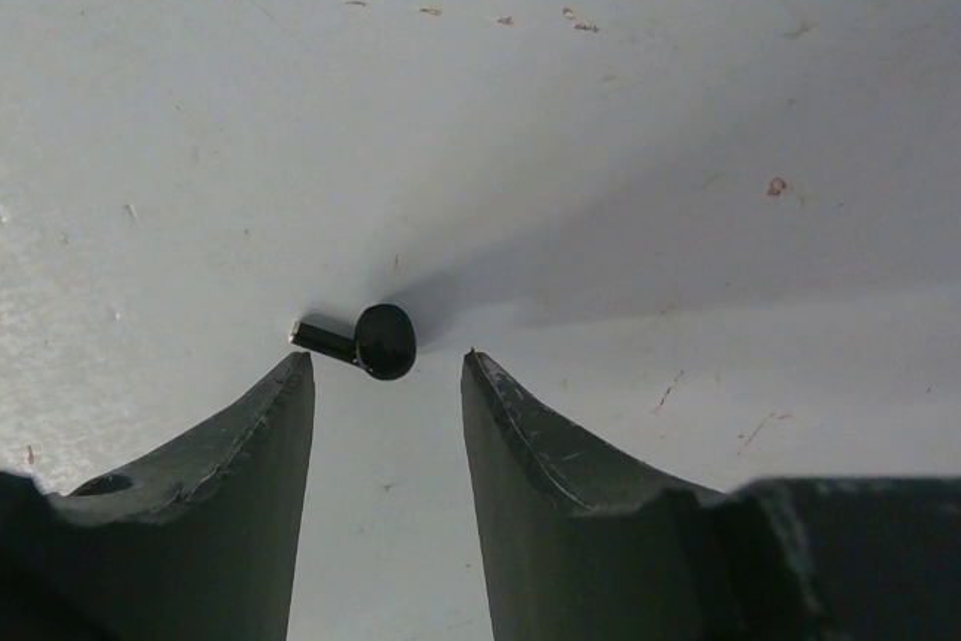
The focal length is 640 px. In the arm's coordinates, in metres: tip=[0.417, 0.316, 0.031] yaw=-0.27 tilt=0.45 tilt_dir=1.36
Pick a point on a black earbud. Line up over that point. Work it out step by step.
Black earbud: at (381, 349)
Spot straight below the gripper: (387, 356)
Gap right in the image ≈ -0.001 m
Gap up in the image ≈ 0.001 m
Image right, in the arm's axes = (cos(yaw), sin(yaw)) = (cos(-0.27), sin(-0.27)) = (0.964, -0.267)
Image up, in the arm's axes = (-sin(yaw), cos(yaw)) = (0.267, 0.964)
Move = gap right * image right + gap up * image up = -0.001 * (0.964, -0.267) + 0.001 * (0.267, 0.964) = (-0.001, 0.001) m
Goal = tip + move = (0.417, 0.316) + (-0.001, 0.001) = (0.416, 0.317) m
Distance to move = sqrt((-0.001)^2 + 0.001^2) = 0.001 m
Already lined up (within 0.02 m)? 0.001 < 0.02, so yes
